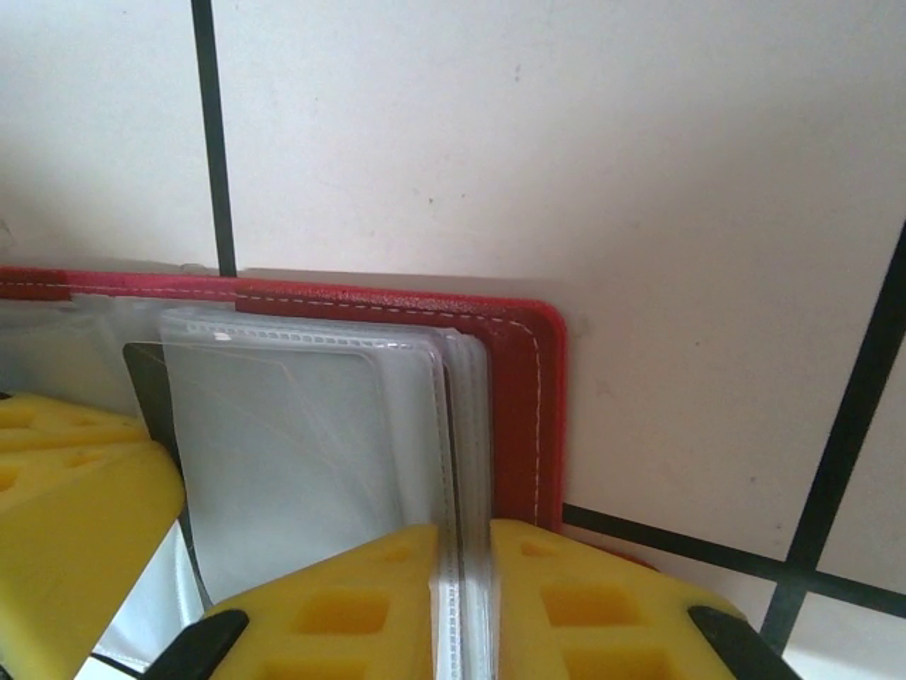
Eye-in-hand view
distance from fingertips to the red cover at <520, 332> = 3.9 centimeters.
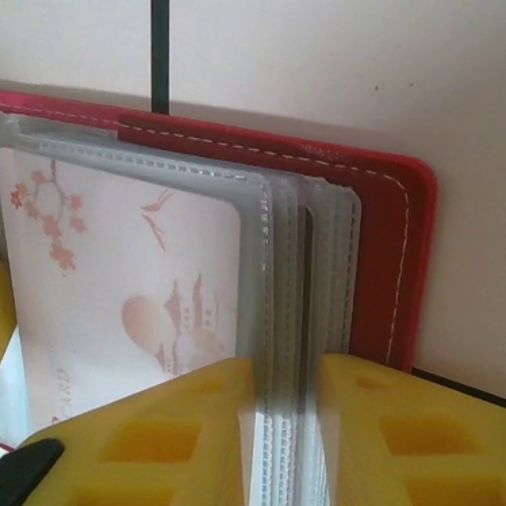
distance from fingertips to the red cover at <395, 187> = 4.0 centimeters.
